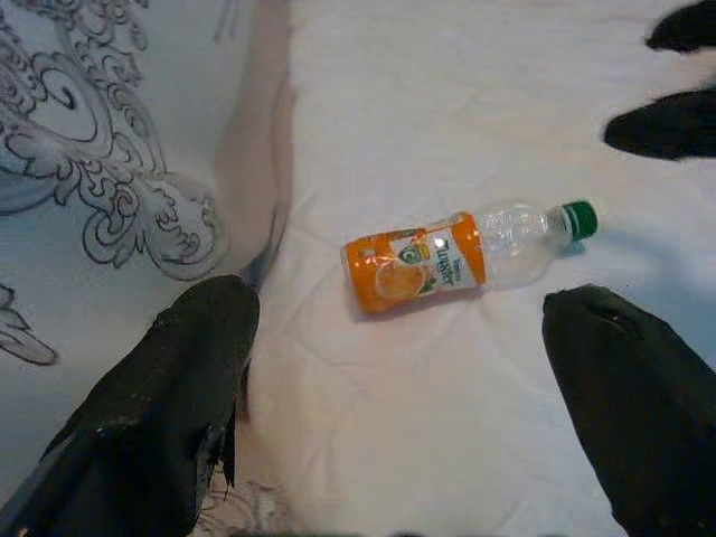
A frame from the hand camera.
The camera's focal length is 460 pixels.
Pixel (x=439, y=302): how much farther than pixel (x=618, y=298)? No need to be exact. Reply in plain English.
Estimated 11in.

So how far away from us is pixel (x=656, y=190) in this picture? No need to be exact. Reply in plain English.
Somewhere near 15in.

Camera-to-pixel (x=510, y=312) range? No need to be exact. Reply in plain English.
I'd say 13in.

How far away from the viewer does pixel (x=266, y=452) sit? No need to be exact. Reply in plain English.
That's 12in.

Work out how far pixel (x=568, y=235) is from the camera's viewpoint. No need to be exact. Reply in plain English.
Estimated at 13in.

